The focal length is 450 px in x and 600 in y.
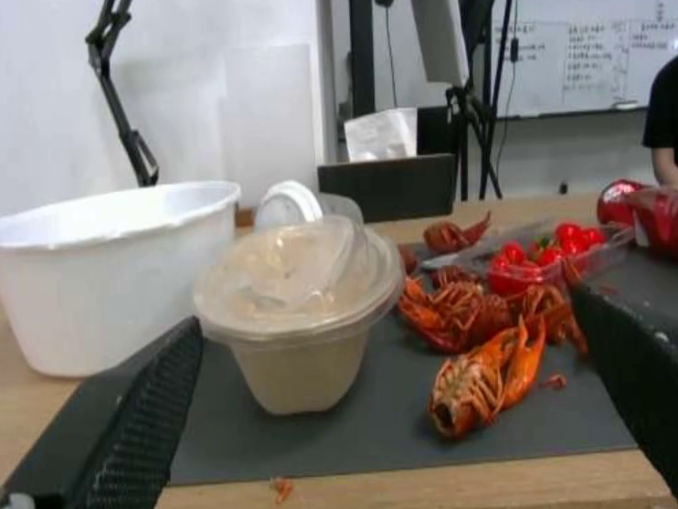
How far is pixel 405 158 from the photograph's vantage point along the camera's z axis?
0.728 m

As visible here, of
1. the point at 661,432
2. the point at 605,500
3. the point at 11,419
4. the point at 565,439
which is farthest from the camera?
the point at 11,419

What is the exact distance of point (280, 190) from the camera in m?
0.475

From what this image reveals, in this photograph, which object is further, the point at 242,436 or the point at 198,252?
the point at 198,252

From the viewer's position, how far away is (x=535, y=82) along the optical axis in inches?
92.39

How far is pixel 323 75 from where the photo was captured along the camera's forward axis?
2.729 ft

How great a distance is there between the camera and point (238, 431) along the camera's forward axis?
0.281 m

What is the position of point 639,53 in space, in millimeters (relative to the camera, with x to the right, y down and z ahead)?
(1569, -786, 2322)

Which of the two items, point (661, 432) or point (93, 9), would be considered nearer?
point (661, 432)

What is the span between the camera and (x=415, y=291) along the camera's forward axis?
0.410 meters

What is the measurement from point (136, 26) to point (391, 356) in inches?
27.25

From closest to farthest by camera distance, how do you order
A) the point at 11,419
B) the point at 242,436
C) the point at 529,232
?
the point at 242,436 → the point at 11,419 → the point at 529,232

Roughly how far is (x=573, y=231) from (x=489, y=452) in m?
0.345

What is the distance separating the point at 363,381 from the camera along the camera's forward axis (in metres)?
0.320

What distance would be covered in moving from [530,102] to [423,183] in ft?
6.292

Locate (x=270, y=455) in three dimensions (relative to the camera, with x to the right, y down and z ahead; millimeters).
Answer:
(-39, 88, 259)

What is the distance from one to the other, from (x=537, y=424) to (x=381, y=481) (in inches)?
3.97

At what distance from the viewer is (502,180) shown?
2.633 m

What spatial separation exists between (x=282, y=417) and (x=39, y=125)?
0.770 metres

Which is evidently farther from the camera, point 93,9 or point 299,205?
point 93,9

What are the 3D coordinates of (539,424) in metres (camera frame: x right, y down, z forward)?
(0.120, 0.076, 0.262)

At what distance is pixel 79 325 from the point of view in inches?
13.24

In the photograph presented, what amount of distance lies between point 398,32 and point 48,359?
227.0cm
